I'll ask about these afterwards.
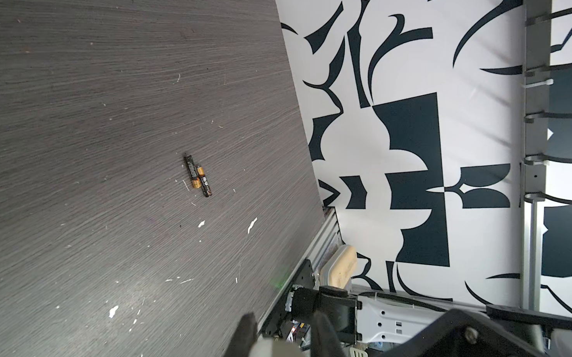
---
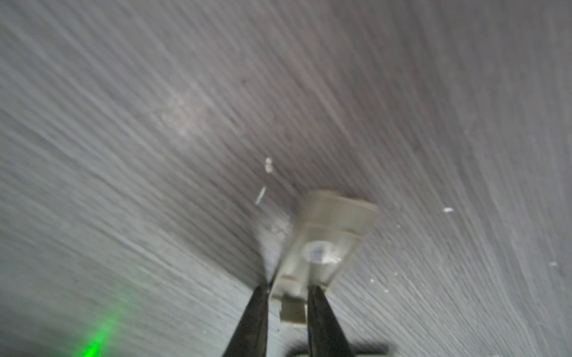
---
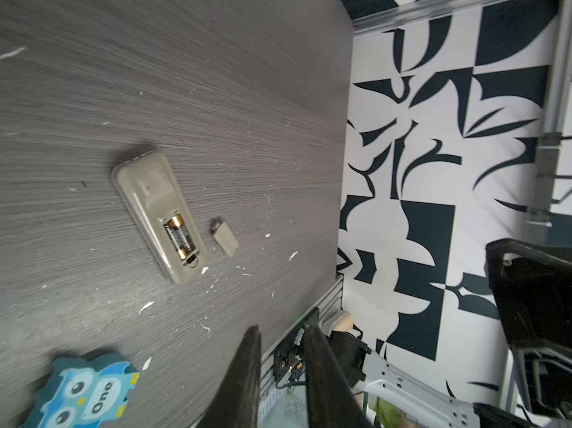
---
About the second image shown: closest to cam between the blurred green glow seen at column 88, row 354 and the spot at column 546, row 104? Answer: the spot at column 546, row 104
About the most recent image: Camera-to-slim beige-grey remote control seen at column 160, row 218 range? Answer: 22.8cm
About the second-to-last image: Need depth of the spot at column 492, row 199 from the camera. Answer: 8.2cm
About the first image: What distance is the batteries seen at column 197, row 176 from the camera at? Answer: 36.1cm
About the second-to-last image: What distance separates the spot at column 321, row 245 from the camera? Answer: 8.8cm
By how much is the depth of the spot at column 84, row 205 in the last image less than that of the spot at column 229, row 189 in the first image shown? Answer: 22.9cm
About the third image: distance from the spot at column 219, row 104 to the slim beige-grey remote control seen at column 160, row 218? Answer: 15.5cm
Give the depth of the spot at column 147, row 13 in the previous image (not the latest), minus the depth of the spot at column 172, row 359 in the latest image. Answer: -23.6cm
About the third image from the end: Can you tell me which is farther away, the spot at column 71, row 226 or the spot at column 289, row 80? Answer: the spot at column 289, row 80
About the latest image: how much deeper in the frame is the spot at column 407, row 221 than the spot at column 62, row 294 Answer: 52.1cm
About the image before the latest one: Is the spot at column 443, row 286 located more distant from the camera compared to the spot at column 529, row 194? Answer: yes
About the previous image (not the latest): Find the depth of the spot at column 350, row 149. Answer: 6.9cm
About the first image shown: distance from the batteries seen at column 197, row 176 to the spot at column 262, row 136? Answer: 18.2cm
